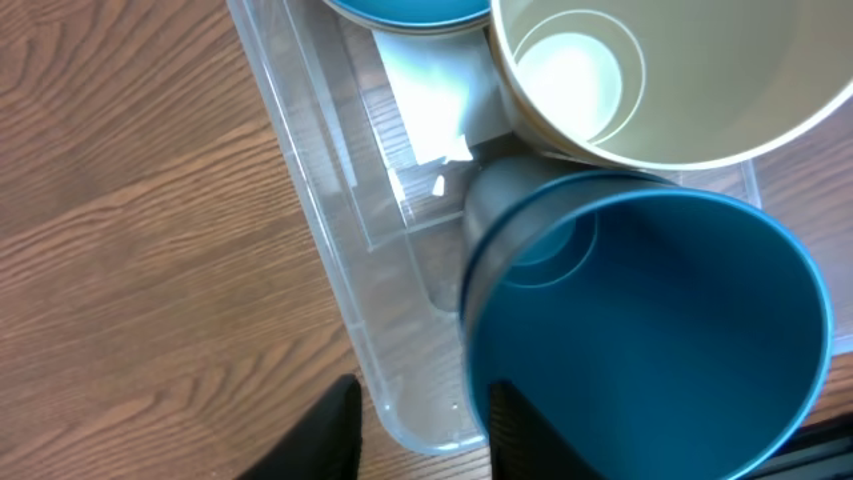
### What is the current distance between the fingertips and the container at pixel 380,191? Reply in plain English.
That's about 9.2 inches.

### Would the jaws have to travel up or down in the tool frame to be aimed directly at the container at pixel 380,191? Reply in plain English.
Shift down.

